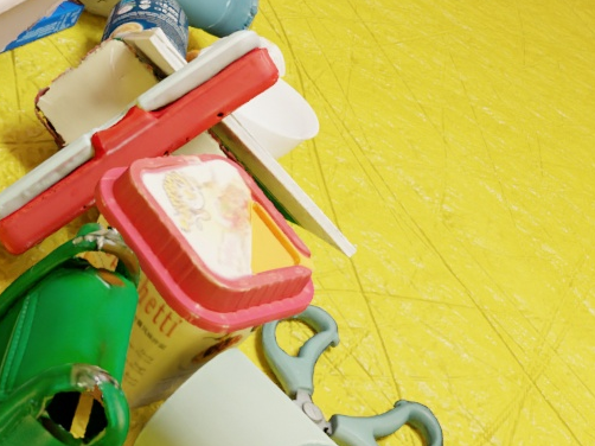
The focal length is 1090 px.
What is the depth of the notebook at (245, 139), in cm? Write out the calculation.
Opposite edges: (138, 33), (345, 255)
Physical size ≈ 22.4 cm
Size in the image = sqrt((345 - 138)^2 + (255 - 33)^2) = 304 px
Distance = focal length * physical size / size in the image = 1090 * 22.4 / 304 = 80.3 cm
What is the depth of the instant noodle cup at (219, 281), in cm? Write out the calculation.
Opposite edges: (135, 160), (167, 396)
Physical size ≈ 13.8 cm
Size in the image = sqrt((167 - 135)^2 + (396 - 160)^2) = 238 px
Distance = focal length * physical size / size in the image = 1090 * 13.8 / 238 = 63.2 cm
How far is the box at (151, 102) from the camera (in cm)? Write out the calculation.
Opposite edges: (31, 173), (277, 56)
Physical size ≈ 18.9 cm
Size in the image = sqrt((277 - 31)^2 + (173 - 56)^2) = 272 px
Distance = focal length * physical size / size in the image = 1090 * 18.9 / 272 = 75.7 cm
